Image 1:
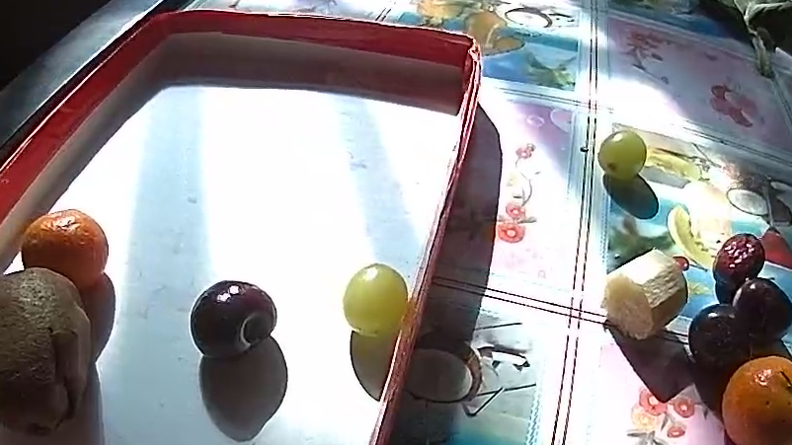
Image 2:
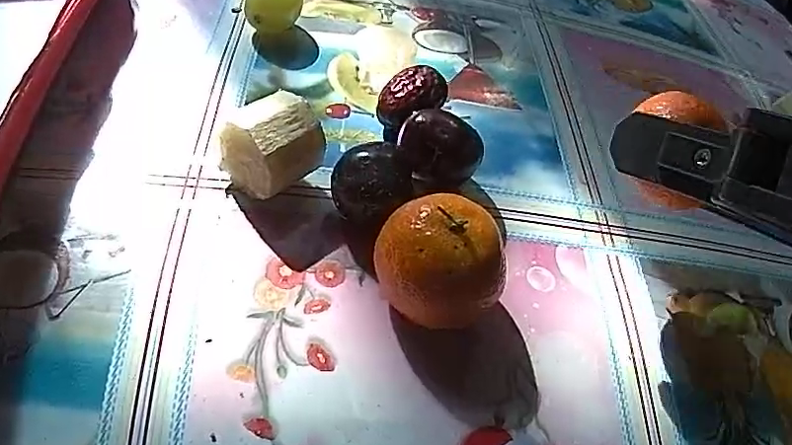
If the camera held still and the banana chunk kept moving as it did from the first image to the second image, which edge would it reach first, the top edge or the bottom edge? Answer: the top edge
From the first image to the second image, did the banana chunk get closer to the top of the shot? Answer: yes
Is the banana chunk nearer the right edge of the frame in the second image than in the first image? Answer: no
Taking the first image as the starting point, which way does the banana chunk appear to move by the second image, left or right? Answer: left
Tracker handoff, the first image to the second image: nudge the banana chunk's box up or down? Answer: up
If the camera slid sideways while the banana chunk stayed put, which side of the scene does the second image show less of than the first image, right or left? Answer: left
